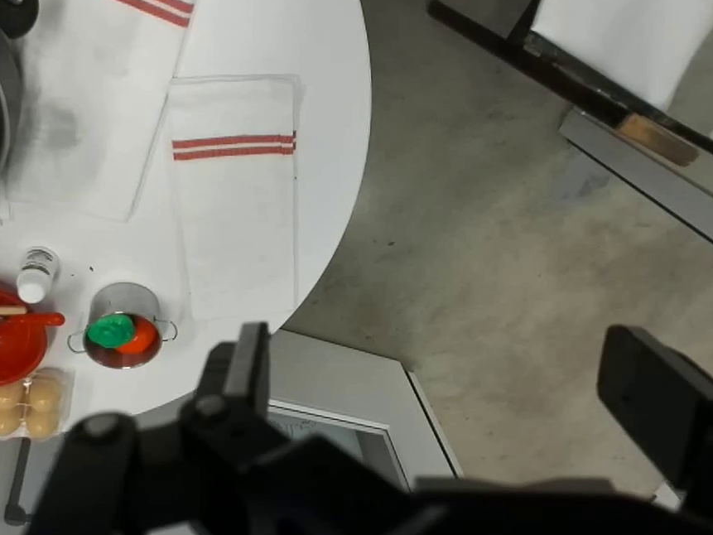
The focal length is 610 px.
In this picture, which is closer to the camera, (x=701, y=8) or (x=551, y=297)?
(x=701, y=8)

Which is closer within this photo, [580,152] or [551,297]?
[580,152]

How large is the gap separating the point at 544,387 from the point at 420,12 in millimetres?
1340

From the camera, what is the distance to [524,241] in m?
1.771

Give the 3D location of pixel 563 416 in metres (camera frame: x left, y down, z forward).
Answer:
(-0.743, 0.540, 2.232)

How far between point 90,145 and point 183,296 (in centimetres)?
22.5

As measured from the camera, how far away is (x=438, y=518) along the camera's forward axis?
0.080m

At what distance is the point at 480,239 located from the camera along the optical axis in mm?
1729

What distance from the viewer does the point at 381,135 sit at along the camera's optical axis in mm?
1487

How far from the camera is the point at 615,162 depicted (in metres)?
1.380

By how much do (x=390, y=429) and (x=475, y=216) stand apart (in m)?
0.616

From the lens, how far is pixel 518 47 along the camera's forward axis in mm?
1136

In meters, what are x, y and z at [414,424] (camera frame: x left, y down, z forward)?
(-0.155, 0.424, 1.643)

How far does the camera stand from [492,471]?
7.576 feet

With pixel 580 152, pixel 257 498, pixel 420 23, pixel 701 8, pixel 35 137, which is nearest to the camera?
pixel 257 498

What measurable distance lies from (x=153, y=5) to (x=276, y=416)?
1074 millimetres

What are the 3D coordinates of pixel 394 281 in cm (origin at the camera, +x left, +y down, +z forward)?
(-10.6, 4.1, 172.9)

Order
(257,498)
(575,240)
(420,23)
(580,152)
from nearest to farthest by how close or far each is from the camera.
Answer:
(257,498), (420,23), (580,152), (575,240)

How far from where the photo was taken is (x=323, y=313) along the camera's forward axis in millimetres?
1722

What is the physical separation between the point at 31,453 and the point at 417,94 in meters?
1.157

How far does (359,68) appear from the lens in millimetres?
687

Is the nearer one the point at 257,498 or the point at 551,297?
the point at 257,498

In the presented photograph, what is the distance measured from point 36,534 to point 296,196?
2.229ft
